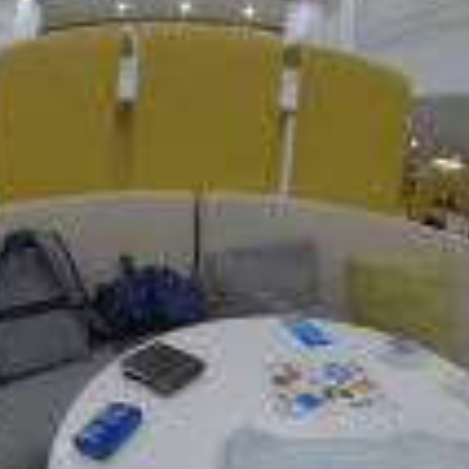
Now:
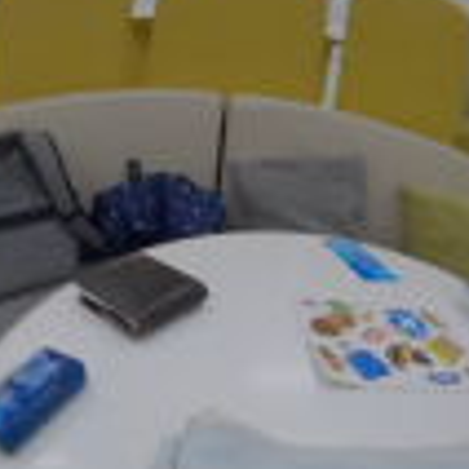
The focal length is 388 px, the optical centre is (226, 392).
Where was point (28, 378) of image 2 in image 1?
[109, 418]
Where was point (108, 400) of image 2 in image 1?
[157, 430]
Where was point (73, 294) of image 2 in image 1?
[117, 368]
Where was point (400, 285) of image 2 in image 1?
[335, 346]
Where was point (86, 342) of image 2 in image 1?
[135, 399]
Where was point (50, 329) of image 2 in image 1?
[109, 392]
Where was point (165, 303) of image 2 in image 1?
[181, 372]
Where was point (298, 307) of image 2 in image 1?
[263, 369]
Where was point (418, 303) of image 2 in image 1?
[347, 357]
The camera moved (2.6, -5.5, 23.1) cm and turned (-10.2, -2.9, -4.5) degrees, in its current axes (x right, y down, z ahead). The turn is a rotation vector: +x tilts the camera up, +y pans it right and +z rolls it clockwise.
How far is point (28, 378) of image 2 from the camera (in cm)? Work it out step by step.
Same point in image 1: (109, 418)
Lens distortion: too large to triangulate
Estimated depth ≈ 27.6 cm
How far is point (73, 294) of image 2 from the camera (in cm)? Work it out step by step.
Same point in image 1: (117, 368)
Lens distortion: too large to triangulate
Estimated depth ≈ 40.4 cm
